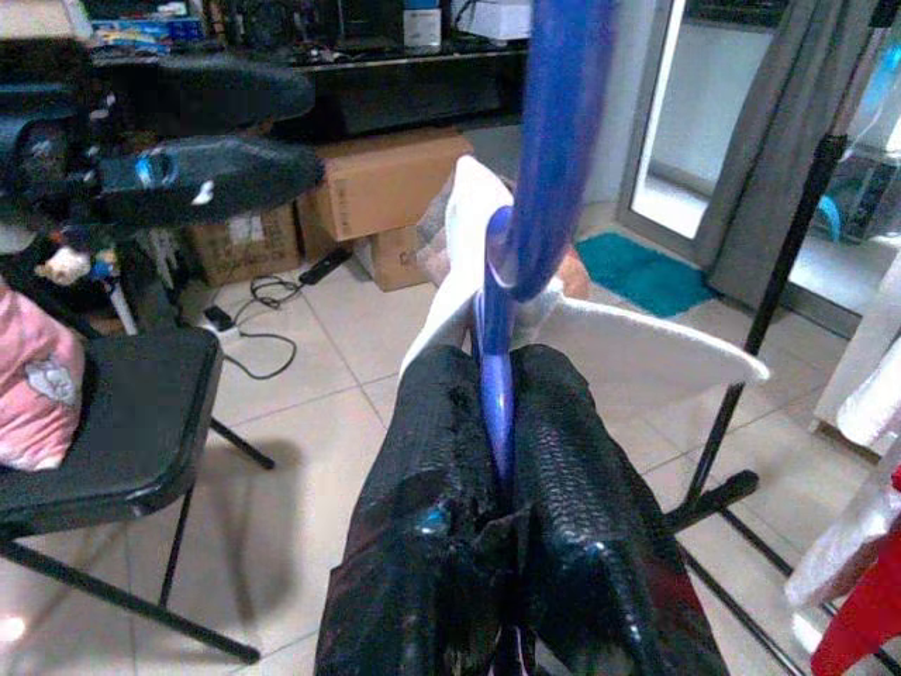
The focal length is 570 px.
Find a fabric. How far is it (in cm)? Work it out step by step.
Position in the image: (42, 355)
Endpoints: (42, 311), (42, 469)
Apparent span = 469 - 311 = 158 px
True span ≈ 21.9 cm
Depth = focal length * true span / apparent span = 570 * 21.9 / 158 = 79.0 cm
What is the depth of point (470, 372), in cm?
8.0
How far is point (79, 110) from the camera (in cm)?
17.5
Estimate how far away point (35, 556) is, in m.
0.699
